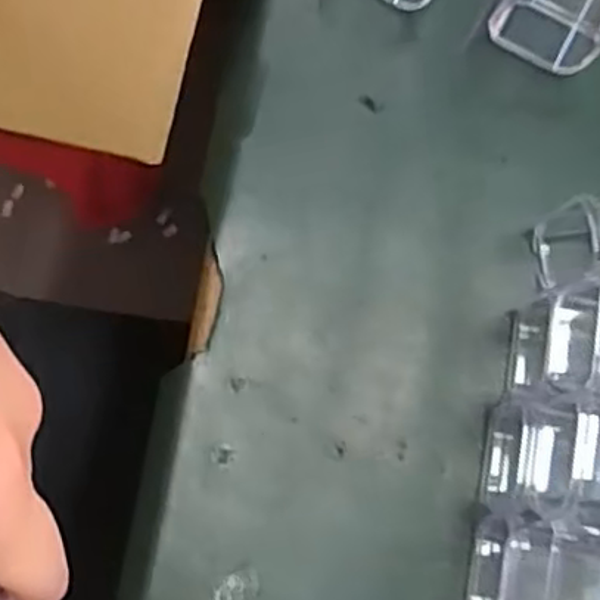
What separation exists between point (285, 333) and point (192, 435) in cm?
5.2

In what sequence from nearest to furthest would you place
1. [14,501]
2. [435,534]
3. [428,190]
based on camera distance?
[14,501] → [435,534] → [428,190]

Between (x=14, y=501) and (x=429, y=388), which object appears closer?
(x=14, y=501)

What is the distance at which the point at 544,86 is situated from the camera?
376mm

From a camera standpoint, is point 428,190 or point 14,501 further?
point 428,190

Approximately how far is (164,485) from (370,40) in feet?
0.637

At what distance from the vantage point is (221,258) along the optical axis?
1.090 ft

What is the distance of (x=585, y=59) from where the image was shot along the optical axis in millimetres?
373

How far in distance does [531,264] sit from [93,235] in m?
0.799

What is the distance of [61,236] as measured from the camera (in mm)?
1069

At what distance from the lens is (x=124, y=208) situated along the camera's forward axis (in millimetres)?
1068

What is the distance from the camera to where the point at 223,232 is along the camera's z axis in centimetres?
33.5

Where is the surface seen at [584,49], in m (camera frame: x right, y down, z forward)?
(0.105, -0.094, 0.371)

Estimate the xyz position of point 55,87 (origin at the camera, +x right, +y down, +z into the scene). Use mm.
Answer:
(-101, -88, 361)

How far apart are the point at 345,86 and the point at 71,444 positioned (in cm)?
24.3

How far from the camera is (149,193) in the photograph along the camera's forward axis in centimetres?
106.2

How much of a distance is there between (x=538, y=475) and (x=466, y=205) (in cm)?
10.6

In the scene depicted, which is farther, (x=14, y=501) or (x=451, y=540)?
(x=451, y=540)

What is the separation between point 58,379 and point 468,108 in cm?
25.7

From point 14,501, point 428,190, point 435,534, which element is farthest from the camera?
point 428,190

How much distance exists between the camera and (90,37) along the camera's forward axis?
0.354 m

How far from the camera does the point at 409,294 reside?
348 millimetres

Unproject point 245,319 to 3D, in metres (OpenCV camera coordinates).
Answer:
(-0.021, 0.007, 0.329)
